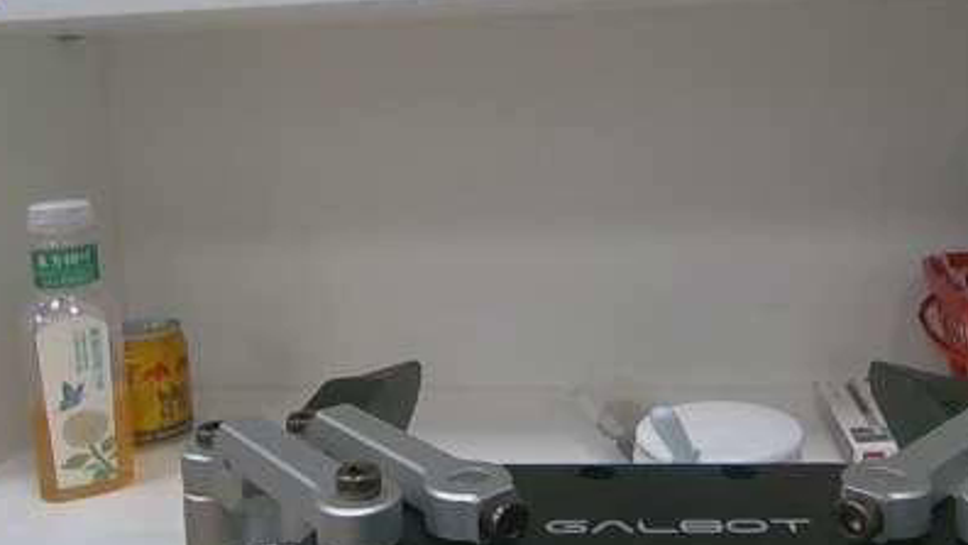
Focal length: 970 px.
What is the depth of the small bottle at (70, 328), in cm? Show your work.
True size ≈ 20.5 cm
Endpoints: (56, 200), (89, 494)
Apparent size = √((89 - 56)² + (494 - 200)²) = 296 px
Distance = focal length · true size / apparent size = 970 · 20.5 / 296 = 67.2 cm
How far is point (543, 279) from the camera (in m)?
0.84
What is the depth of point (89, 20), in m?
0.66
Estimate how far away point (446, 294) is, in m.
0.86
